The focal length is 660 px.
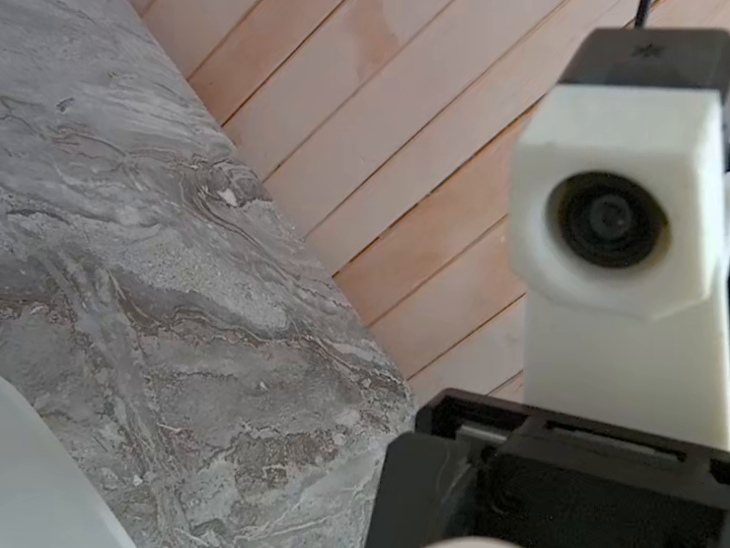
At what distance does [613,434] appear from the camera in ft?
0.439

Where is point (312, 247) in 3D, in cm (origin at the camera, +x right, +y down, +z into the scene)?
(-4.9, -2.2, 72.3)

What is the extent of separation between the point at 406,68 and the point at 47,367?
0.406 m

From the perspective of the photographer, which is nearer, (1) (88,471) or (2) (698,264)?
(2) (698,264)

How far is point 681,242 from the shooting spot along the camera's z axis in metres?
0.106

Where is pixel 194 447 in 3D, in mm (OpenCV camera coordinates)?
(-103, 105, 433)

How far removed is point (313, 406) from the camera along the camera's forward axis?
544 millimetres

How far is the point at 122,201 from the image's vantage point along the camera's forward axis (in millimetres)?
523

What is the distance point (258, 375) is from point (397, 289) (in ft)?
0.729

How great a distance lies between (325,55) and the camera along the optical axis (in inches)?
26.52

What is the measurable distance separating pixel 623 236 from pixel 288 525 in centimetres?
38.7

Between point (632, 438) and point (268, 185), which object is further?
point (268, 185)

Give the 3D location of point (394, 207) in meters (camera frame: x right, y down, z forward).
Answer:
(0.035, -0.059, 0.685)

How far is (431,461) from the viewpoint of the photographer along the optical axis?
0.135m

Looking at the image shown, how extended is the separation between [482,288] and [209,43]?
0.351 meters

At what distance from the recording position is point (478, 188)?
2.142 feet

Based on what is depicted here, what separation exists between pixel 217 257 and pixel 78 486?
295 mm

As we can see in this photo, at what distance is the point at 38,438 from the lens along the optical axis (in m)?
0.290

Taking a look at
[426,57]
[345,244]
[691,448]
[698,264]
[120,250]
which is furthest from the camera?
[345,244]

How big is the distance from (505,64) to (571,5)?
7.5 centimetres

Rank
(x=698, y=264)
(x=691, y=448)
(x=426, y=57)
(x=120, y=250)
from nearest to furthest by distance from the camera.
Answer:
(x=698, y=264) → (x=691, y=448) → (x=120, y=250) → (x=426, y=57)

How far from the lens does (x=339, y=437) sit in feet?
1.784

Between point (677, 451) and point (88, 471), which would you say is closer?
point (677, 451)
